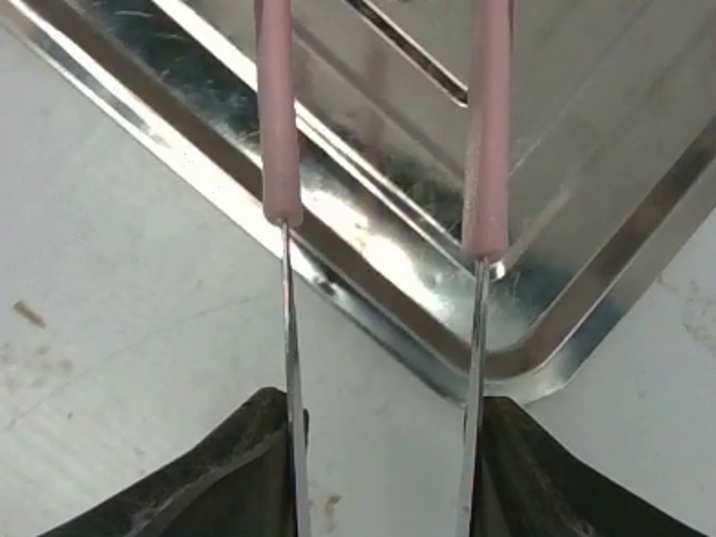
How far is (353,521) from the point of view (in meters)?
0.286

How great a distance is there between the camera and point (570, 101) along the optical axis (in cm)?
29.1

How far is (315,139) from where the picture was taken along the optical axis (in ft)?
0.937

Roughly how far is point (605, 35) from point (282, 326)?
0.159 m

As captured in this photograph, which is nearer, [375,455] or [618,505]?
[618,505]

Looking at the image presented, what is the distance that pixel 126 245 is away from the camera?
11.12 inches

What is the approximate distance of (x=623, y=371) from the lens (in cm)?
29.2

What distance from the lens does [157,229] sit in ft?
0.928

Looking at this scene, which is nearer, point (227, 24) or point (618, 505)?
point (618, 505)

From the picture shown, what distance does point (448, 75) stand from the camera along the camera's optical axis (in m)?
0.288

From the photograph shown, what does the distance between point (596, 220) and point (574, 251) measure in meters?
0.014

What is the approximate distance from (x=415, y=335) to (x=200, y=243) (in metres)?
0.083

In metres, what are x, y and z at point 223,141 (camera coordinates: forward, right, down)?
(0.282, -0.046, -0.044)

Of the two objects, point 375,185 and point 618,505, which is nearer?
point 618,505

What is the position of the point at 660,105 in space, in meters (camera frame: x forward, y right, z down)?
(0.293, 0.113, -0.061)

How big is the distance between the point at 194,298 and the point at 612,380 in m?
0.157

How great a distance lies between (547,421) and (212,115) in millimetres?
164

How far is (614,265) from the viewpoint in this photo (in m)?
0.286

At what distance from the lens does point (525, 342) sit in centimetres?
28.8

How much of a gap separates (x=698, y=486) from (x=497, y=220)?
0.220m

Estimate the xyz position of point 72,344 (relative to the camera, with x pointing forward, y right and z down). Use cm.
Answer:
(28.1, -10.0, 2.7)
